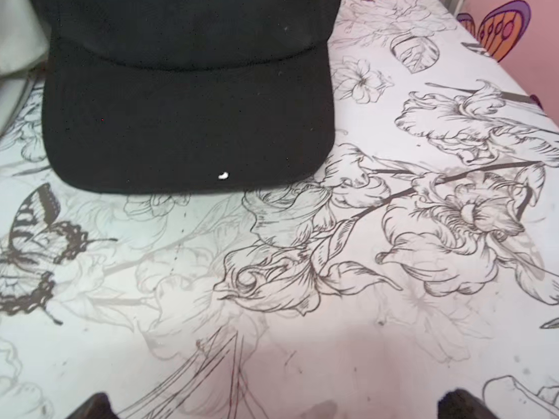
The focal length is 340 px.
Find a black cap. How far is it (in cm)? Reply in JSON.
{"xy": [191, 13], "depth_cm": 17.6}
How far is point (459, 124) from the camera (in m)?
0.255
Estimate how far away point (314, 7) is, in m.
0.214
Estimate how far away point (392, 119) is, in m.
0.255
